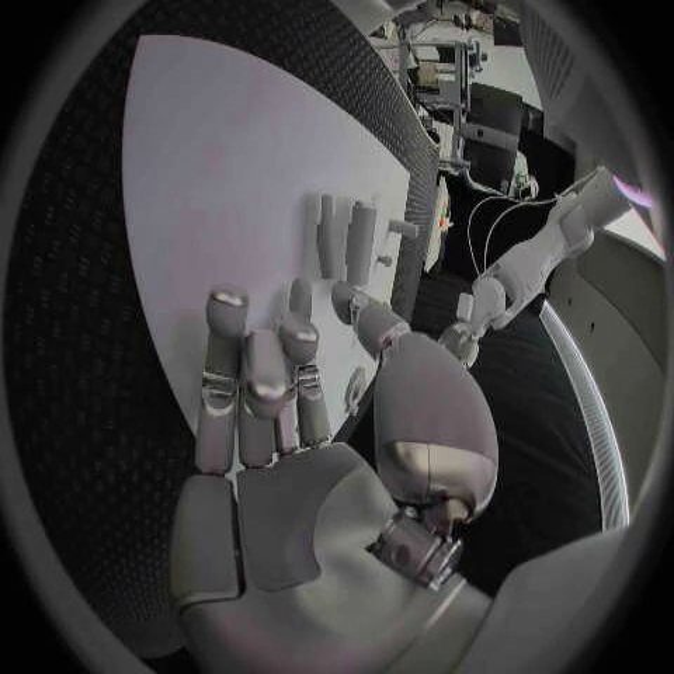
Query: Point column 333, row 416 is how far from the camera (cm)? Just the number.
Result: 29.8
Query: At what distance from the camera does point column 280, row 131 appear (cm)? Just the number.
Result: 8.5
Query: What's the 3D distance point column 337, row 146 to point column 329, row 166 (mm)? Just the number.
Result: 19
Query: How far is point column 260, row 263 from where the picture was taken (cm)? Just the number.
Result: 10.9
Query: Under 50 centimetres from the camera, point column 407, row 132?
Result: Yes
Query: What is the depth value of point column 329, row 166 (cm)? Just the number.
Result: 12.8
